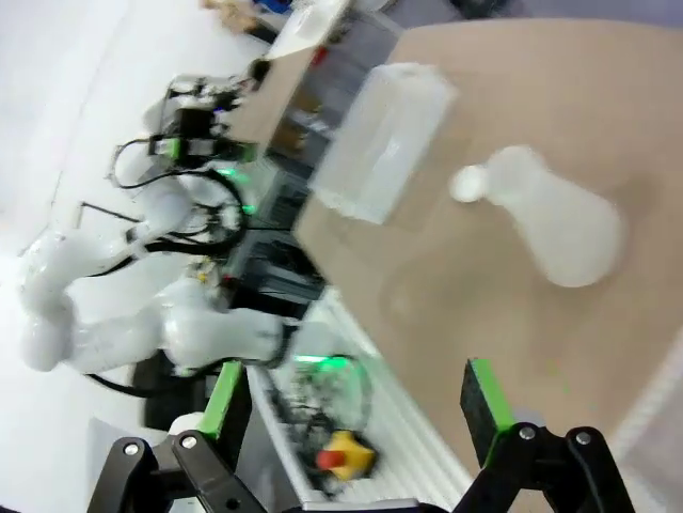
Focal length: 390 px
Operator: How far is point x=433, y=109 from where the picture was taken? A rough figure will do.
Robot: 0.61 m
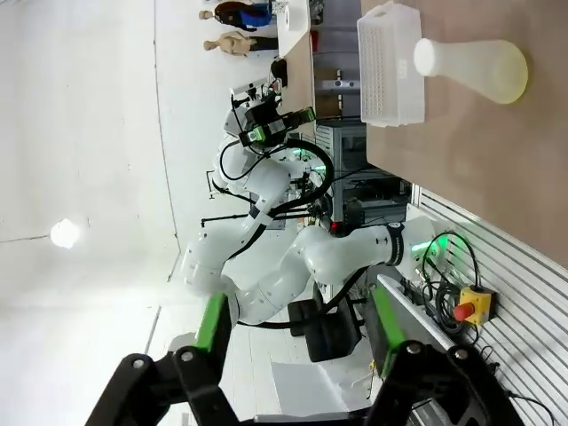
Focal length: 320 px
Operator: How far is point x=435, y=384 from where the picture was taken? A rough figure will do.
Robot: 0.08 m
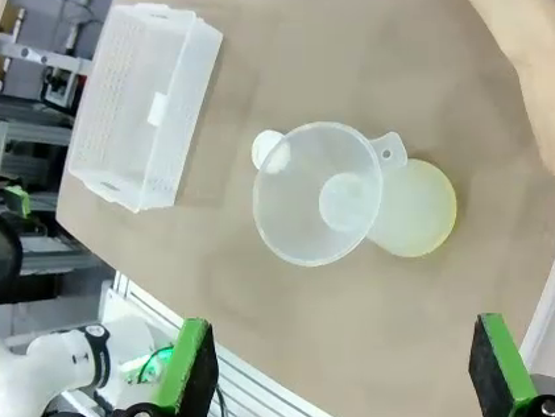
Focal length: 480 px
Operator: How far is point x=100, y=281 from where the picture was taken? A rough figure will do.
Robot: 2.22 m
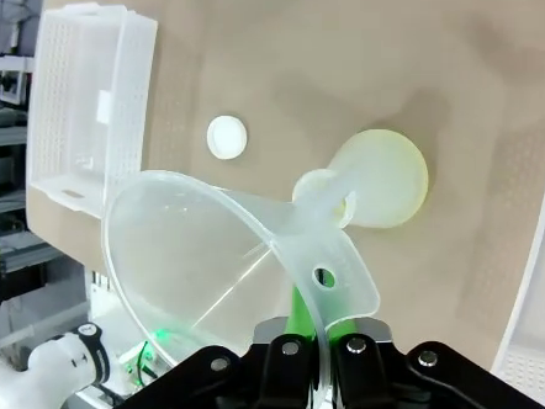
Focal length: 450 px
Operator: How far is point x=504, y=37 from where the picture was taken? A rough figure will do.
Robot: 0.38 m
